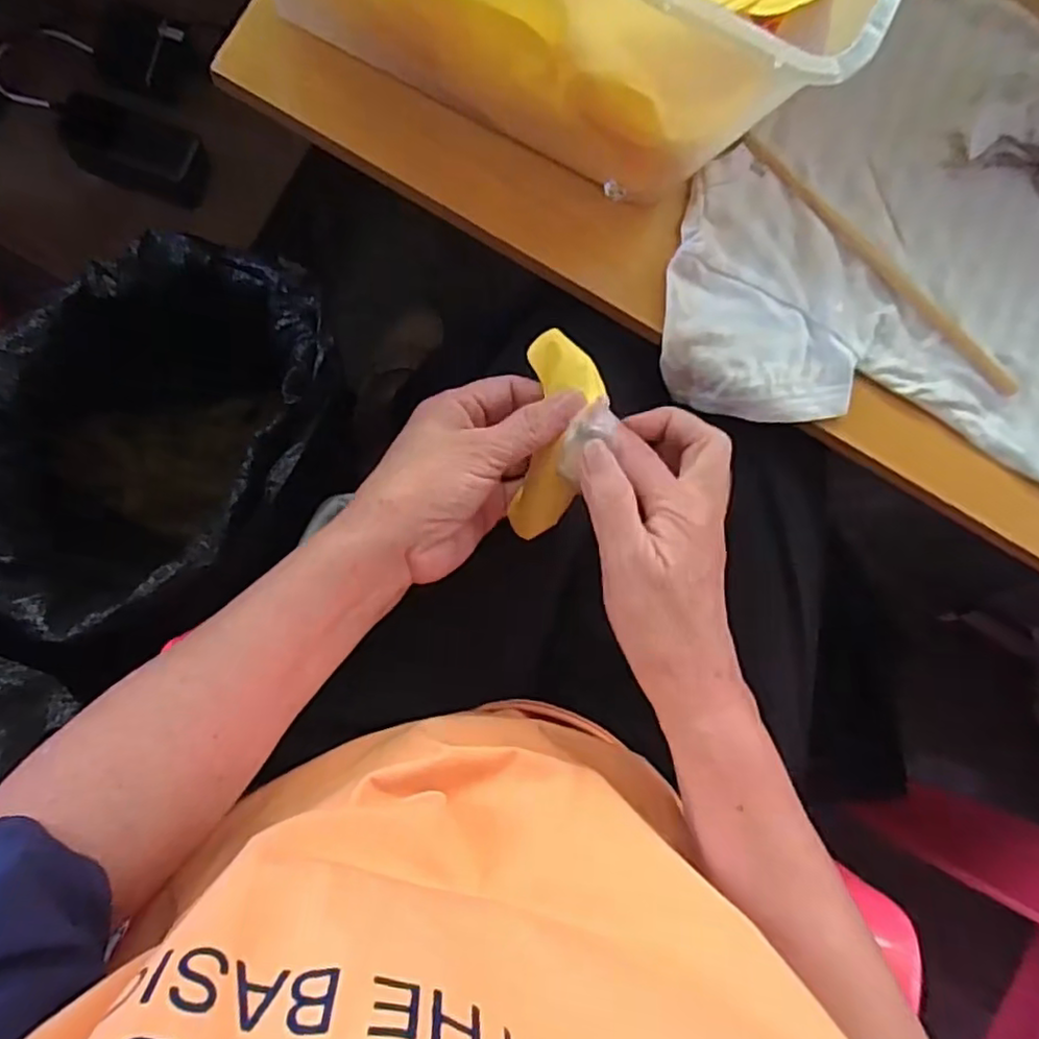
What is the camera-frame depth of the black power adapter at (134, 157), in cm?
66.3
